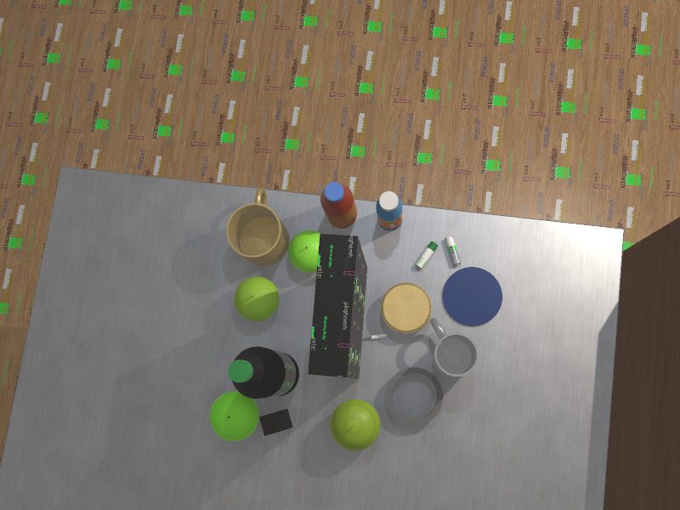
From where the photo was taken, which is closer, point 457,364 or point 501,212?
point 457,364

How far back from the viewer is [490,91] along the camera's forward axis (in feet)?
6.842

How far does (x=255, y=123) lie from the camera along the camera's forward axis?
212.8 centimetres

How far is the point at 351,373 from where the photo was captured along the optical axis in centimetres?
106.7

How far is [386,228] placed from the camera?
4.203 feet

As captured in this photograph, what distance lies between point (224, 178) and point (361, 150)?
1.304 ft

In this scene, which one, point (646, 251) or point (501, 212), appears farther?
point (501, 212)

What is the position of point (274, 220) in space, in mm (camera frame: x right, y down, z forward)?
(-117, -61, 1315)

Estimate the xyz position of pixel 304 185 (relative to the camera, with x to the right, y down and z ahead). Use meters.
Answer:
(-0.099, -0.195, 2.084)

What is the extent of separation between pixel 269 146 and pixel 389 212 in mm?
994

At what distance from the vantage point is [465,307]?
4.137 feet

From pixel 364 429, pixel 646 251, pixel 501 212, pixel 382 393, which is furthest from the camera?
pixel 501 212

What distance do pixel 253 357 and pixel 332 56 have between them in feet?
4.298

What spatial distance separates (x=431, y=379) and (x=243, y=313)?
0.331 m

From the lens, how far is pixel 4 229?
2137mm

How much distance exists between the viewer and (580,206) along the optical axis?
200.8cm

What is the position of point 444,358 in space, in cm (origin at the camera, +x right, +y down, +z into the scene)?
(17.7, 17.4, 124.9)

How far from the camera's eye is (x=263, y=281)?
4.080ft

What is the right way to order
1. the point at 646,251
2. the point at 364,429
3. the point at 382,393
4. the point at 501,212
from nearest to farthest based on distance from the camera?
the point at 364,429 → the point at 382,393 → the point at 646,251 → the point at 501,212

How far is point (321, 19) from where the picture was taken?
2.166m

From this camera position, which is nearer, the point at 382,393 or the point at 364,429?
the point at 364,429

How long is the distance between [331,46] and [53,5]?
0.861 metres

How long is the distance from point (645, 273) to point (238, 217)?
0.729 m
